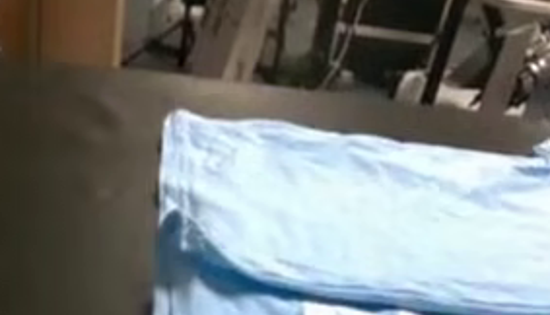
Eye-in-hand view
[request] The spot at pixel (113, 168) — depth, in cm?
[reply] around 38.6 centimeters
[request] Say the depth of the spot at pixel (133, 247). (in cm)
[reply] around 31.0 centimeters
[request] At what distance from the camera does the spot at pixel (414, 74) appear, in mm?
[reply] around 3367 millimeters
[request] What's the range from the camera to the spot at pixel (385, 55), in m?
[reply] around 4.057 meters
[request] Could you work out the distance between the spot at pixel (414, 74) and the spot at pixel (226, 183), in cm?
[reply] around 309.4 centimeters
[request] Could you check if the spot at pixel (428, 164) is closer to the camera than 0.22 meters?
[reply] no
